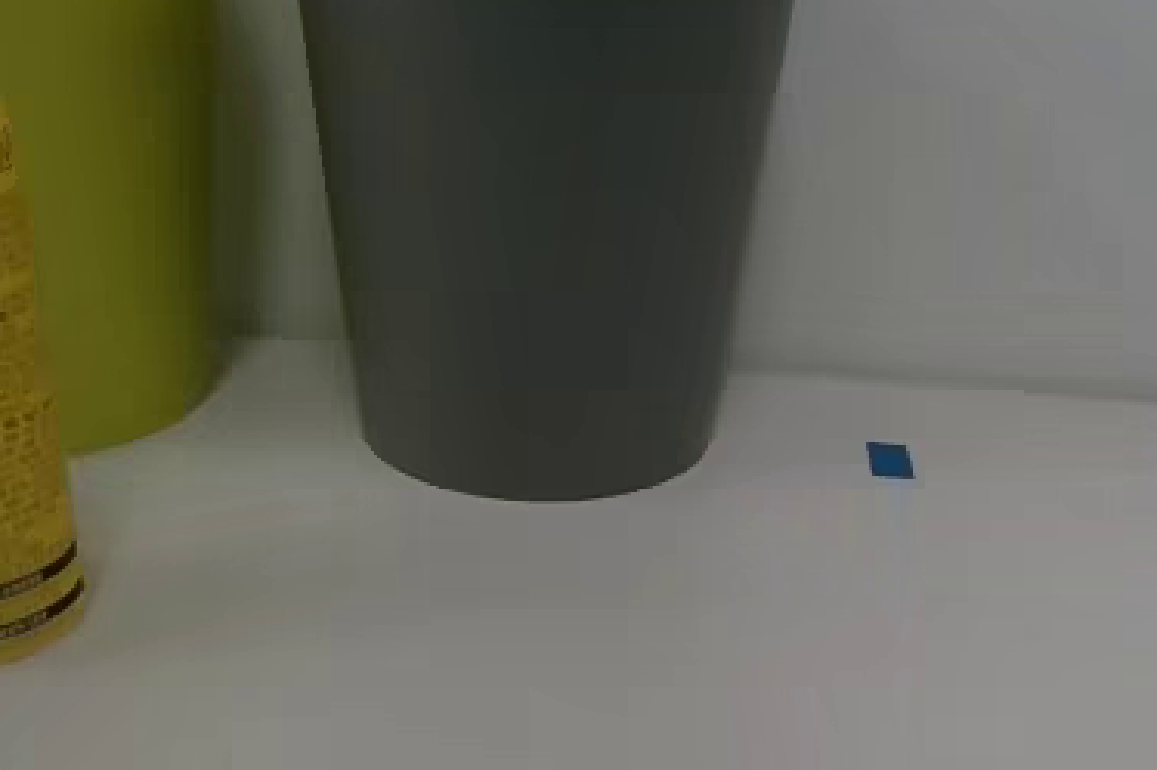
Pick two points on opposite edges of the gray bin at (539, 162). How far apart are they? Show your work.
Actual size ~ 16.3 cm
Edges: (325, 167), (750, 202)
Apparent size = sqrt((750 - 325)**2 + (202 - 167)**2) = 426 px
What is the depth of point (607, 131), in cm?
41.5
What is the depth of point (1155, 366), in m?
0.643
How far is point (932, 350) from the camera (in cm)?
64.2
